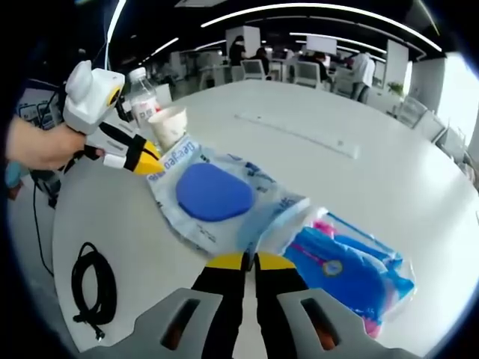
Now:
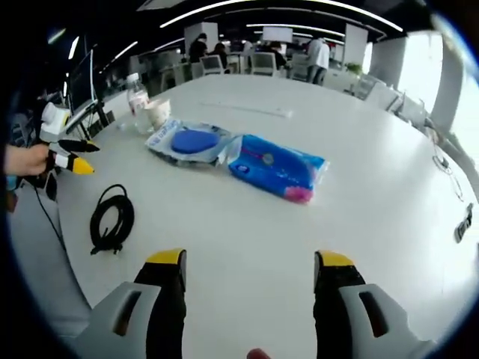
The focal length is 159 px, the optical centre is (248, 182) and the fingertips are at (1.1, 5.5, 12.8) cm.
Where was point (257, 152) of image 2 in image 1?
[318, 254]
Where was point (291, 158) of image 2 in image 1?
[368, 273]
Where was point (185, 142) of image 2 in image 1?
[197, 195]
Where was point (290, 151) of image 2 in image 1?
[368, 261]
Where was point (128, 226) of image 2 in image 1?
[111, 309]
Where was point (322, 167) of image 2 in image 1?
[409, 295]
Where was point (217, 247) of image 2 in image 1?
out of view
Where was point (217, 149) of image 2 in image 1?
[250, 228]
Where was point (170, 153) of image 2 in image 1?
[170, 213]
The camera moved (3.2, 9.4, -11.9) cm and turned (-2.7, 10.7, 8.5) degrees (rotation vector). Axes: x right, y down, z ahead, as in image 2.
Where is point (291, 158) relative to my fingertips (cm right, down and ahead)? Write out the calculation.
Match in image 1: (368, 273)
Lens distortion: too large to triangulate
Depth ≈ 22.9 cm
Right of the camera ≈ 6.5 cm
Down from the camera ≈ -3.5 cm
From the fingertips = (right, down, depth) - fingertips = (6.5, -3.5, 22.9) - (1.1, 5.5, 12.8) = (5.4, -9.0, 10.1) cm
Between the fingers? no
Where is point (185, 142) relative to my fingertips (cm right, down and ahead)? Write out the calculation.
Match in image 1: (197, 195)
Lens distortion: small
Without the rotation = (197, 195) rotated by (2.7, -10.7, -8.5) degrees = (164, 199)
Disparity in y = 199 - 142 = 57 px
Pixels from centre = 199 - 182 = 17 px
Depth = (focal length * move down - pixels from centre * move ahead) / disparity = (159 * 9.4 - 17 * (-11.9)) / 57 = (1494.6 - (-202.3)) / 57 = 1696.9 / 57 = 29.8 cm
Right of the camera ≈ -12.8 cm
Down from the camera ≈ -8.2 cm
From the fingertips = (right, down, depth) - fingertips = (-12.8, -8.2, 29.8) - (1.1, 5.5, 12.8) = (-13.9, -13.7, 17.0) cm
Between the fingers? no
